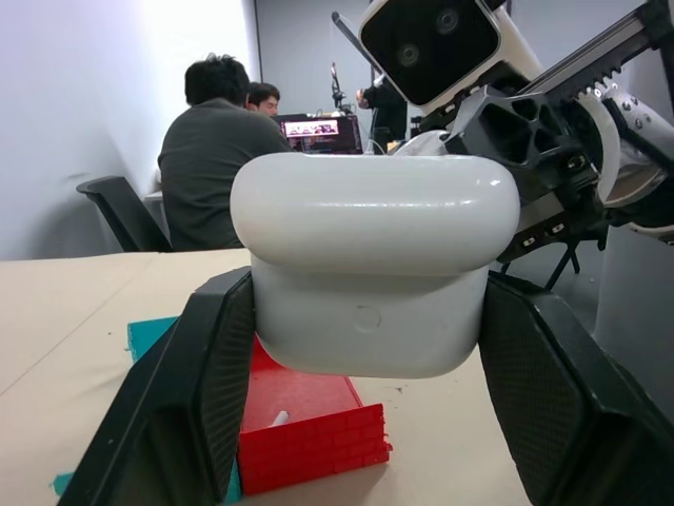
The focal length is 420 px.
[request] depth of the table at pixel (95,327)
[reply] 50.3 centimeters, roughly.
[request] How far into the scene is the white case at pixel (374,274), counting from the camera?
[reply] Approximately 8.2 centimeters.
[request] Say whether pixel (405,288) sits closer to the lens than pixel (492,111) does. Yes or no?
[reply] yes
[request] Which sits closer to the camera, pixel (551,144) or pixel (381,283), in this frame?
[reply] Pixel (381,283) is nearer the lens.
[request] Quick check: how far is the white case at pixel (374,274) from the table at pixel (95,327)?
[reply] I'd say 52.6 centimeters.
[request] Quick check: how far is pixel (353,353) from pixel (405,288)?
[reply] Close to 2.0 centimeters.
